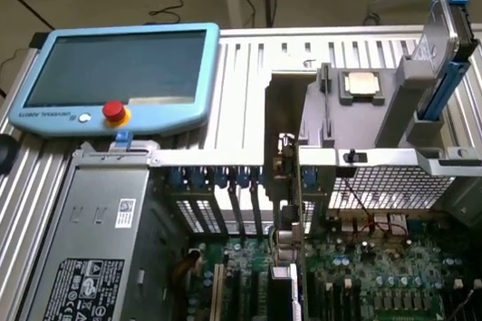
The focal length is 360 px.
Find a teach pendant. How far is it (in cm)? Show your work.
Pixel: (114, 72)
Endpoints: (24, 82), (213, 78)
Size in the image = sqrt((213 - 24)^2 + (82 - 78)^2) = 189 px
Real size: about 30.5 cm
Depth = focal length * real size / size in the image = 360 * 30.5 / 189 = 58.1 cm
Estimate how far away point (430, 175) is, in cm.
30.1
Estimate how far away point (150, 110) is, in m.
0.505
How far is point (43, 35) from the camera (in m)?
0.640
